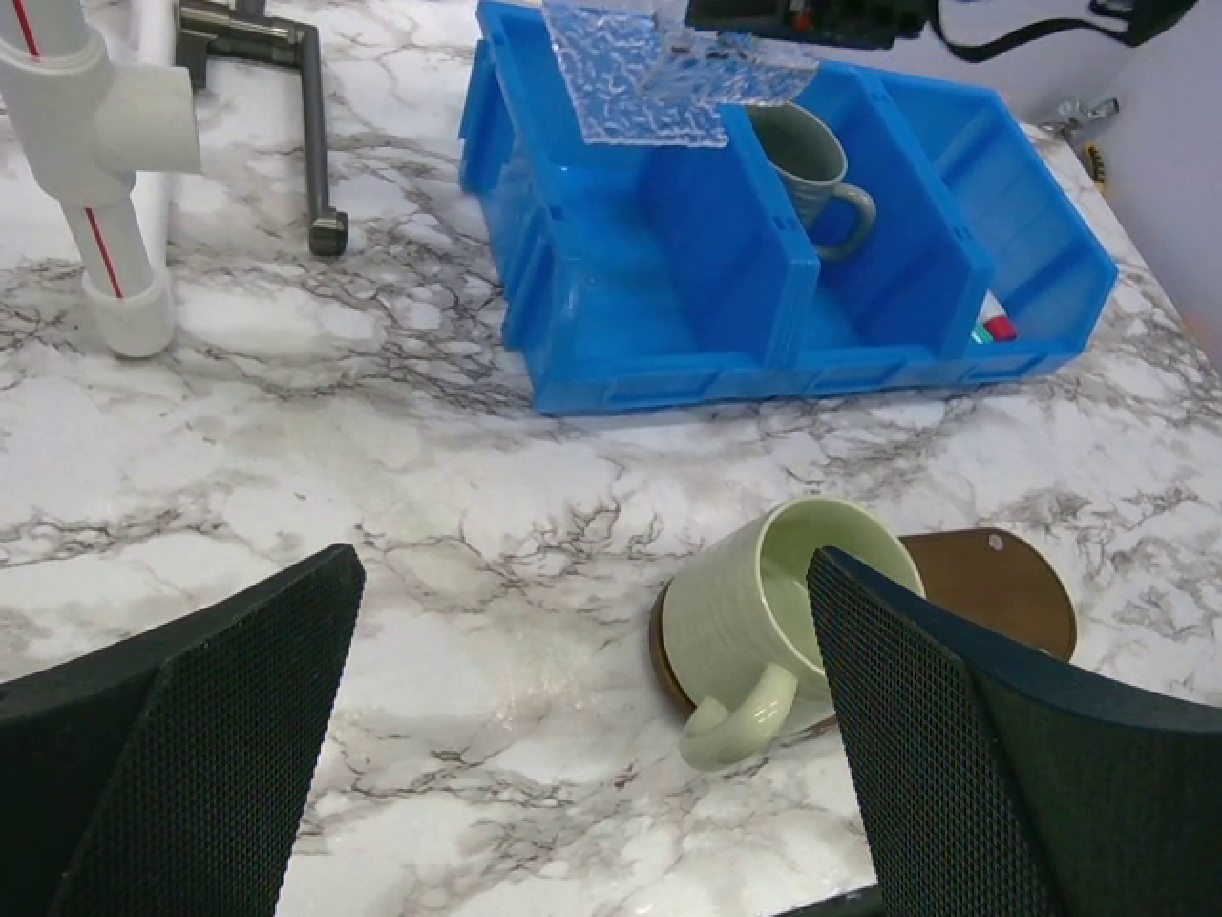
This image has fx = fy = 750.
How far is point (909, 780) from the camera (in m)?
0.100
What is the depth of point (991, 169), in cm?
64.1
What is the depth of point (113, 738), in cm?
7.8
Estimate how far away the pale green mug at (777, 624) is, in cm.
33.1
